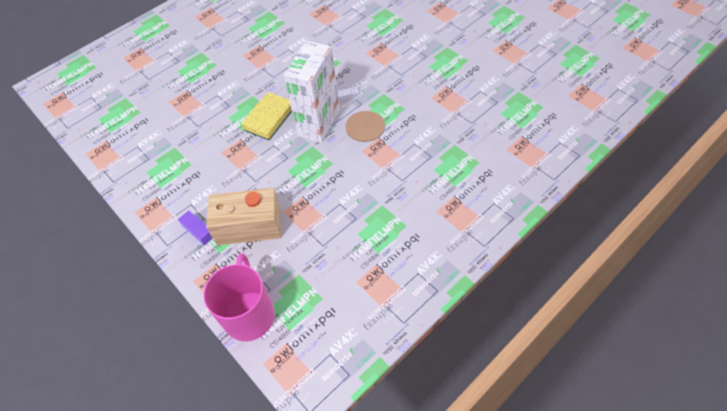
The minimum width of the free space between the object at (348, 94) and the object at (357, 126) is 1.9 inches.
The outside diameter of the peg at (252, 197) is 1.1 inches.
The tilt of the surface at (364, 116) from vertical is 90°.
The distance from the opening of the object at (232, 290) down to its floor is 4.3 inches.
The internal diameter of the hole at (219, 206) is 0.6 inches.
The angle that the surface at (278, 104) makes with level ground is 0°.
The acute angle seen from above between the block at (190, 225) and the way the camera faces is 44°.
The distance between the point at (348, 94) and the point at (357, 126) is 3.5 inches.
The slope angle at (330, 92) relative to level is 90°.
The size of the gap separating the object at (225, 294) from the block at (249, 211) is 2.5 inches.
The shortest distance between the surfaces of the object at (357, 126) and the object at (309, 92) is 1.1 inches.
